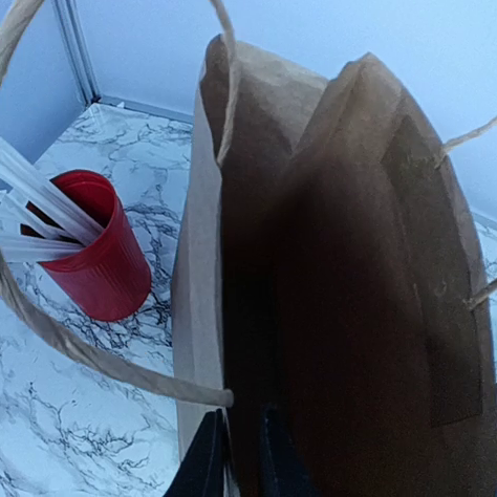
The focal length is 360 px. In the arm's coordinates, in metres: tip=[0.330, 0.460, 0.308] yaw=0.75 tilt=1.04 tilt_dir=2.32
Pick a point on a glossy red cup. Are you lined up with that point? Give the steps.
Glossy red cup: pixel (106, 277)
Going straight down, the gripper lands at: (241, 447)
Error right in the image ≈ -0.129 m
Error up in the image ≈ 0.152 m
Image right, in the arm's axes = (cos(yaw), sin(yaw)) = (cos(0.75), sin(0.75)) = (0.732, 0.682)
Image up, in the arm's axes = (-sin(yaw), cos(yaw)) = (-0.682, 0.732)
Move = error right × image right + error up × image up = -0.129 × (0.732, 0.682) + 0.152 × (-0.682, 0.732) = (-0.198, 0.023) m
Goal = tip + move = (0.330, 0.460) + (-0.198, 0.023) = (0.132, 0.483) m
Distance to move = √((-0.198)² + 0.023²) = 0.199 m
Lined up (within 0.02 m)? 0.199 ≥ 0.02, so no
